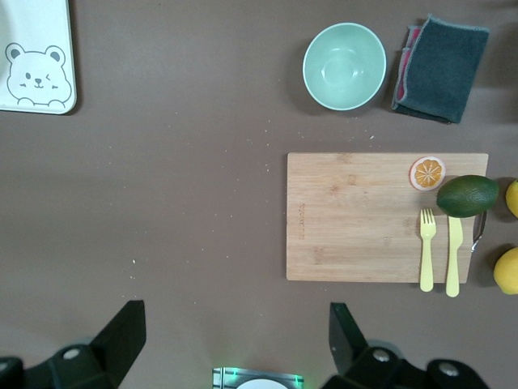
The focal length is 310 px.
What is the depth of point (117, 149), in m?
0.563
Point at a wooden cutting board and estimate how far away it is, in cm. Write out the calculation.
Pixel: (354, 204)
Endpoints: (387, 153), (387, 281)
Span in the image = 281 - 153 = 128 px
Real span ≈ 23.5 cm
Distance = focal length * real span / span in the image = 310 * 23.5 / 128 = 56.9 cm
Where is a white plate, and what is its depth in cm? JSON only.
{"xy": [36, 58], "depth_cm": 53.1}
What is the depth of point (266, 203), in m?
0.568
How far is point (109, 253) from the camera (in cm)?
61.7
